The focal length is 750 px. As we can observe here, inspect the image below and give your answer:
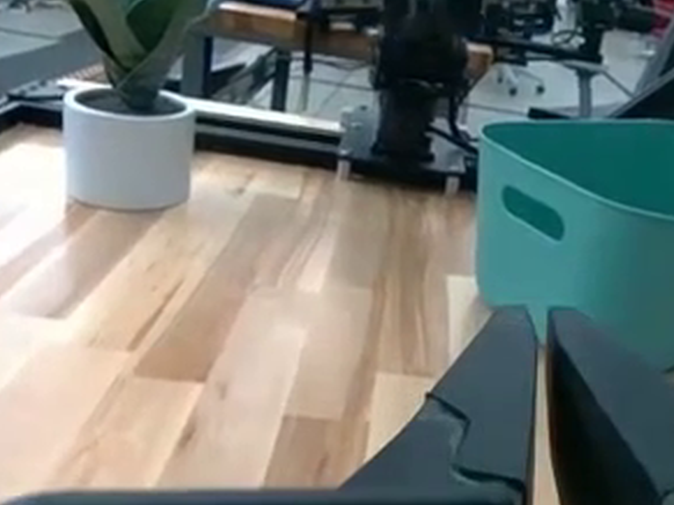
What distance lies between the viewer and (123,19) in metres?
0.576

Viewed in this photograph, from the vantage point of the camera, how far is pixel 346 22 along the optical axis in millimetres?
1721

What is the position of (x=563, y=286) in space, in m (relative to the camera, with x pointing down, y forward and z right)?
(0.021, 0.446, 0.139)

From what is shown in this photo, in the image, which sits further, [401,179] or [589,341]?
[401,179]

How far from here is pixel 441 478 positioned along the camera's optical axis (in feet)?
0.200

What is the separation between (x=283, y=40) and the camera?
173.9 centimetres

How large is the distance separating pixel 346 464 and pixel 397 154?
17.14 inches

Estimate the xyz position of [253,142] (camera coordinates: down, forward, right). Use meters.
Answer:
(-0.111, 0.778, -0.079)

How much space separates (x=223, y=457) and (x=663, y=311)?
0.869 ft

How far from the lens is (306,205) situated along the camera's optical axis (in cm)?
67.8

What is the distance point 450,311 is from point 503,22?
269 mm

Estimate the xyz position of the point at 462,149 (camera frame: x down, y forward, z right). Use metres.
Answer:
(-0.107, 0.769, 0.131)

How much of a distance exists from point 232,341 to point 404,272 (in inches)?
6.19

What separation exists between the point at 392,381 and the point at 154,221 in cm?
26.2

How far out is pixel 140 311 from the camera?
0.490m

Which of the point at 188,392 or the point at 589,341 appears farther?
the point at 188,392

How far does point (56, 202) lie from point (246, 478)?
347 millimetres

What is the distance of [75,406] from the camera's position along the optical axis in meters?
0.405

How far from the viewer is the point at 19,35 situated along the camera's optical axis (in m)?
4.535

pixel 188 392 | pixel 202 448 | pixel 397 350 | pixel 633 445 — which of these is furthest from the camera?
pixel 397 350

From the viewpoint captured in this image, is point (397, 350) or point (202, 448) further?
point (397, 350)

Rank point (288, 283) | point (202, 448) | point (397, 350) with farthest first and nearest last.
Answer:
point (288, 283) > point (397, 350) > point (202, 448)

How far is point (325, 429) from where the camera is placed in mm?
400
